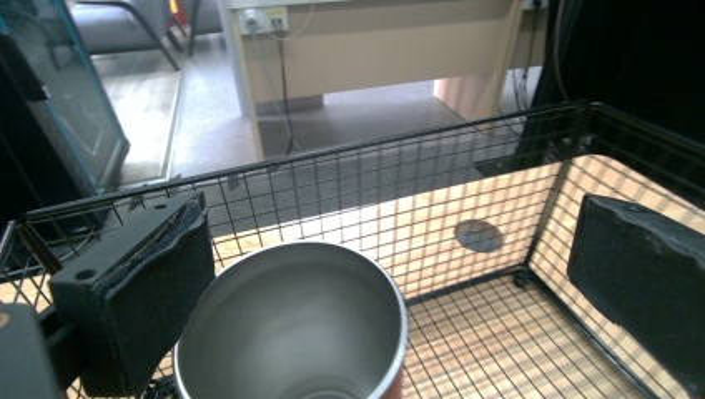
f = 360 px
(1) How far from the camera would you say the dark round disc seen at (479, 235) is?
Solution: around 0.370 m
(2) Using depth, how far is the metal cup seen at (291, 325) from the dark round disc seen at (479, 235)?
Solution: around 0.251 m
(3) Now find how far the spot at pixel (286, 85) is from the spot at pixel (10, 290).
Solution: around 1.231 m
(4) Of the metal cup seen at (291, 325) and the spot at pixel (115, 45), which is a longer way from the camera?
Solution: the spot at pixel (115, 45)
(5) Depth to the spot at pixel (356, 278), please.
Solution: around 0.162 m
